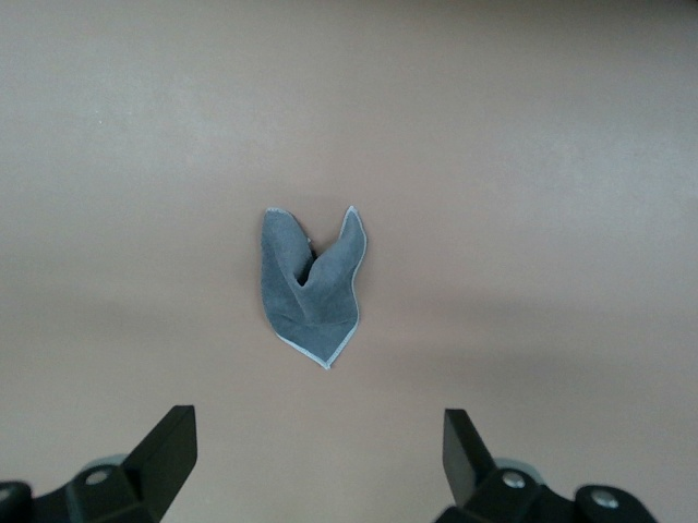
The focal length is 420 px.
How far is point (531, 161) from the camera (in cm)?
53.9
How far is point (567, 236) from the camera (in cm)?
55.5
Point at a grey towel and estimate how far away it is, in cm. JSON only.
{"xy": [309, 296], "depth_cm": 47.6}
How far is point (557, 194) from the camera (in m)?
0.546
